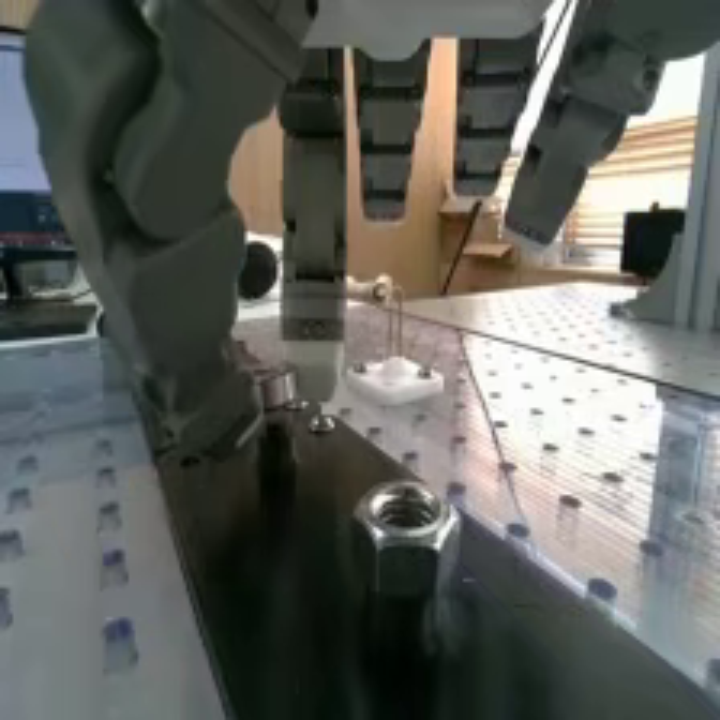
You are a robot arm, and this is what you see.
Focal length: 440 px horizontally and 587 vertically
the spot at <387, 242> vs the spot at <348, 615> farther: the spot at <387, 242>
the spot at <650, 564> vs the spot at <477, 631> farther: the spot at <650, 564>
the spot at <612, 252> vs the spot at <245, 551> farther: the spot at <612, 252>
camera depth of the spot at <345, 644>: 0.082 meters
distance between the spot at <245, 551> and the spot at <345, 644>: 0.035 meters
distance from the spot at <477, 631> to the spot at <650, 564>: 0.059 meters
